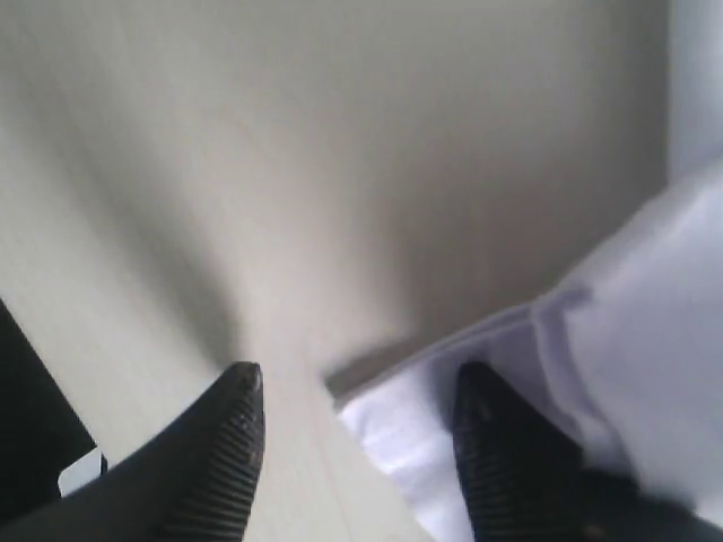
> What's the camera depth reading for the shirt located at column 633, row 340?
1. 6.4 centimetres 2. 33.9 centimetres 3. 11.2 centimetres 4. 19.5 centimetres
3. 11.2 centimetres
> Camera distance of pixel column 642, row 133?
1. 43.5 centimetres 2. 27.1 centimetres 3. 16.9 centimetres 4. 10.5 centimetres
4. 10.5 centimetres
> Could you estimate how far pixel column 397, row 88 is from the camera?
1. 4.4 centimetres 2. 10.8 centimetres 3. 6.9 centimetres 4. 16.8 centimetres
2. 10.8 centimetres
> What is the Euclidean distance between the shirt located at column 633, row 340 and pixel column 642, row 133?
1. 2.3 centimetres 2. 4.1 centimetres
2. 4.1 centimetres
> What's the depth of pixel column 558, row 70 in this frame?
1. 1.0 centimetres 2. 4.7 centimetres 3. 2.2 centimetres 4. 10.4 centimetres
4. 10.4 centimetres
